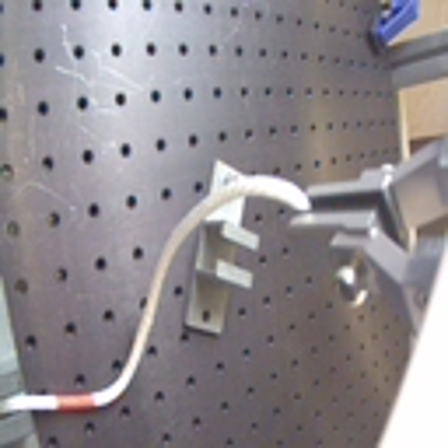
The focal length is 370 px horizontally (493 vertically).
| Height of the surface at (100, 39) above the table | 0.000 meters |
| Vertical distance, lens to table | 0.217 meters |
